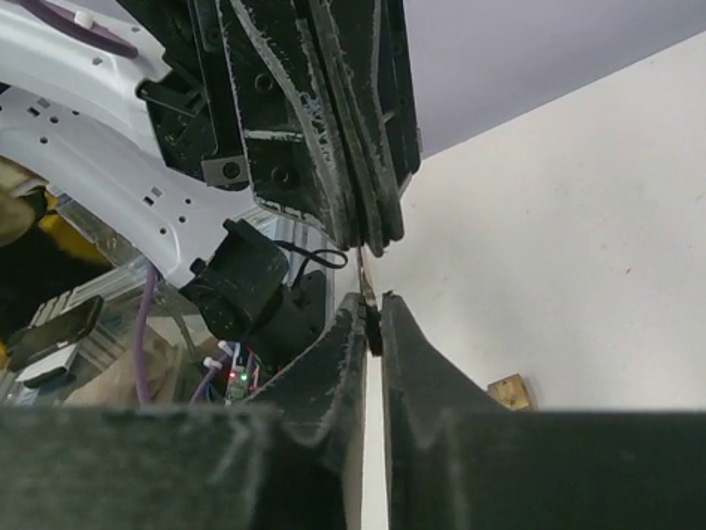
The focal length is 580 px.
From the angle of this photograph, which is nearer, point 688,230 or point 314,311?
point 688,230

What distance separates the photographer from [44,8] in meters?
0.342

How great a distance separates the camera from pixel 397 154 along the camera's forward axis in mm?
201

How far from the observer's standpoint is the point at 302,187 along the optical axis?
0.185 metres

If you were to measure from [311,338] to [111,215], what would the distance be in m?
0.214

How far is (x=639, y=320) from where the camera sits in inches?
16.31

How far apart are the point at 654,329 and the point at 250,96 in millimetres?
344

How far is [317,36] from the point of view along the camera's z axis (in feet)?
0.509

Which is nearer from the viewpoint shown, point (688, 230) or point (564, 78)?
point (688, 230)

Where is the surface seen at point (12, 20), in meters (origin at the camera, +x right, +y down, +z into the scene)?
(-0.202, -0.146, 0.345)

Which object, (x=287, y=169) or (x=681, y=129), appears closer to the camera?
(x=287, y=169)

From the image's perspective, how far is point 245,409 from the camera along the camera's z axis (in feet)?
0.117

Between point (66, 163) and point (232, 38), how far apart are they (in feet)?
1.039

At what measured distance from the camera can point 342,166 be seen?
0.434 feet

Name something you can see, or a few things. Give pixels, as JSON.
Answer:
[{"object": "thin silver key", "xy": [369, 290]}, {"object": "padlock", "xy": [509, 393]}]

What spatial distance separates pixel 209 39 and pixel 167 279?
0.326 metres

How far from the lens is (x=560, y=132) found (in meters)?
0.611

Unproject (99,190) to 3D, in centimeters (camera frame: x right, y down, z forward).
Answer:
(-19.5, -5.8, 45.3)
